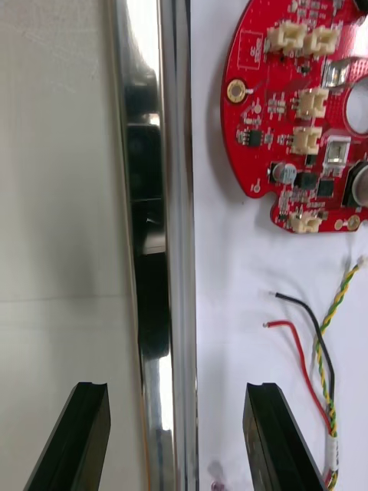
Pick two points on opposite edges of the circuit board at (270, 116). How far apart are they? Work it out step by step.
True size ≈ 4.8 cm
Edge pixels: (221, 116), (347, 116)
Size in the image = 347 - 221 = 126 px
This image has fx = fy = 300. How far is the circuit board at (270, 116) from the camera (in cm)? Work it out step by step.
Depth = focal length · true size / size in the image = 300 · 4.8 / 126 = 11.4 cm
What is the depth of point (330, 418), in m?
0.17
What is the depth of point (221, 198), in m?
0.12
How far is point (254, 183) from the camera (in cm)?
11.7
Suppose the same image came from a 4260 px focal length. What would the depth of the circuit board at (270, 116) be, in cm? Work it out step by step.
Depth = focal length · true size / size in the image = 4260 · 4.8 / 126 = 162.3 cm
